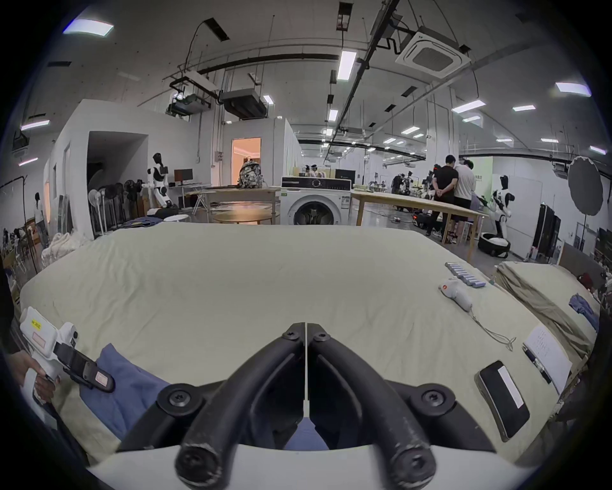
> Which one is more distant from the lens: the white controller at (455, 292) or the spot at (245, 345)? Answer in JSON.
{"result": "white controller at (455, 292)"}
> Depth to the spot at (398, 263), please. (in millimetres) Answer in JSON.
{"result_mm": 597}
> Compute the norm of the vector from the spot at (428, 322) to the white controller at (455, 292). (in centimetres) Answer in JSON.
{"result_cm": 16.0}
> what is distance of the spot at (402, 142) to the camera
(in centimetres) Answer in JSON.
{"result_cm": 713.5}
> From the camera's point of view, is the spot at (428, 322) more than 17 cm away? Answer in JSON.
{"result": true}
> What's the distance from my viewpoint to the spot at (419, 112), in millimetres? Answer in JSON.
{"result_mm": 5194}
